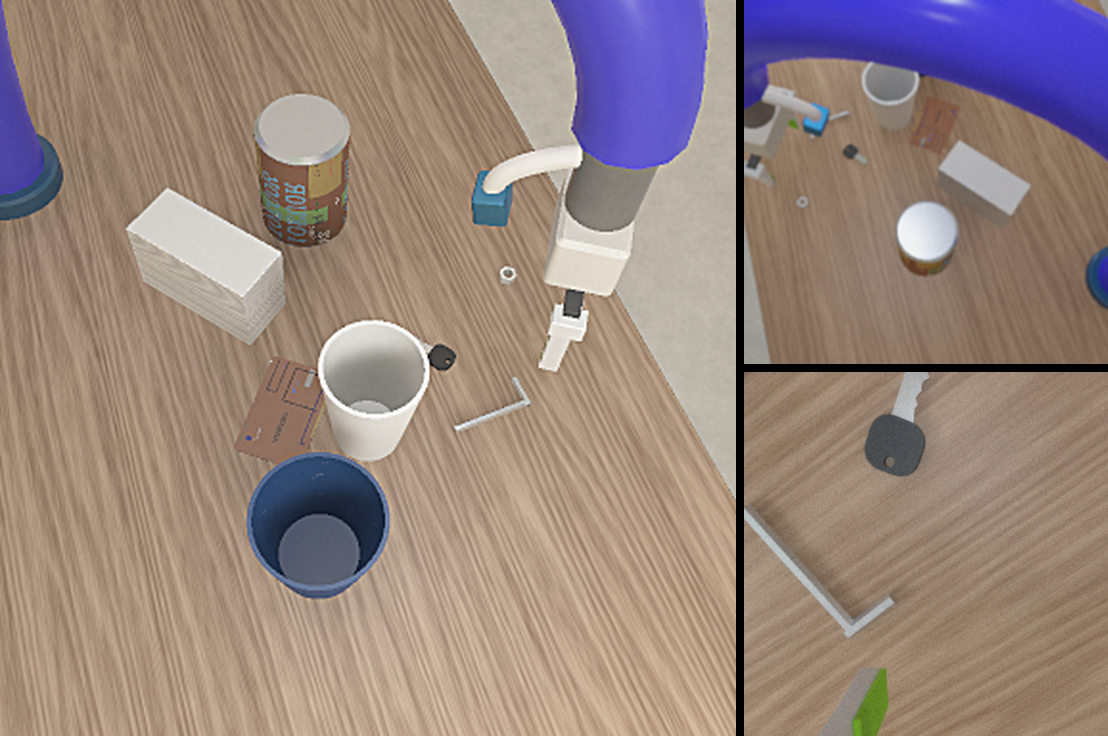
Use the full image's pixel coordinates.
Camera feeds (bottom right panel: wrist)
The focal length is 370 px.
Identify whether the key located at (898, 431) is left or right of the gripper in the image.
Left
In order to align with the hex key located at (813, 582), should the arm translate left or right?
Left
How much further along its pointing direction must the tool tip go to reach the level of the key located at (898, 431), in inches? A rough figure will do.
About 1 in
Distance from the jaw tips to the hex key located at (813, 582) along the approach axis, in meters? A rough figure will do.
About 0.03 m
